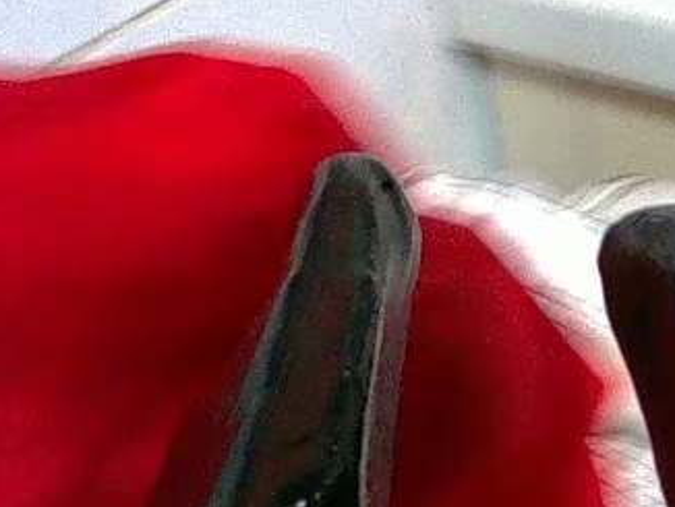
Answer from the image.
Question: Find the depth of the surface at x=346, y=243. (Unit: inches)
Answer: Approximately 3.2 in

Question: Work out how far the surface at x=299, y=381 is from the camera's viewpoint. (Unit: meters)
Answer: Approximately 0.066 m

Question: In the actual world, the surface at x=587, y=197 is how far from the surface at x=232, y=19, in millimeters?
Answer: Approximately 154 mm

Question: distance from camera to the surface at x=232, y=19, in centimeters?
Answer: Approximately 32.3 cm

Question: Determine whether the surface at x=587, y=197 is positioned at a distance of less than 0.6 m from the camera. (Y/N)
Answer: Y

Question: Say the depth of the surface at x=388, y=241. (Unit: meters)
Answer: Approximately 0.085 m

